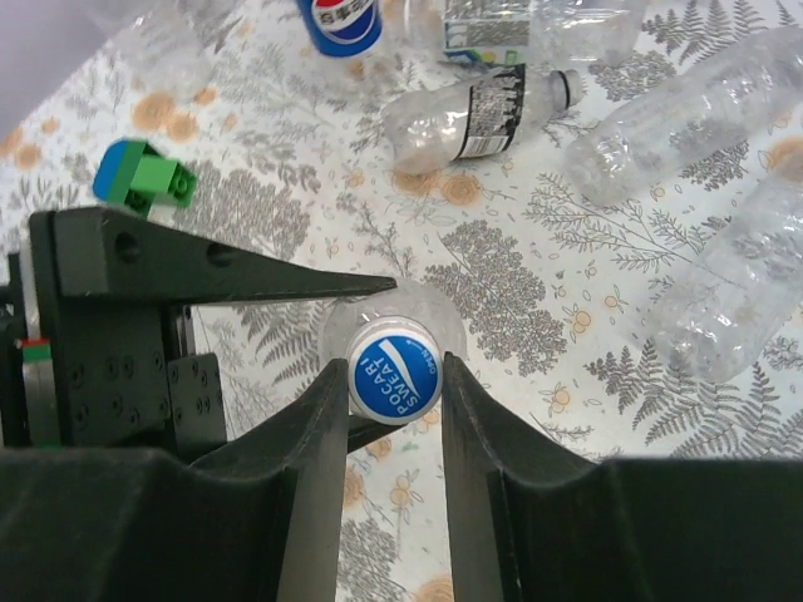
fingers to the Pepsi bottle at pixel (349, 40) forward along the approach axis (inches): 12.0
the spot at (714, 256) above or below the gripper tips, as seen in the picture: above
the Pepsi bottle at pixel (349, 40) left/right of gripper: left
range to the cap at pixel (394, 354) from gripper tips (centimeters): 0.7
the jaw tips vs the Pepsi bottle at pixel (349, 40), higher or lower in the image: lower
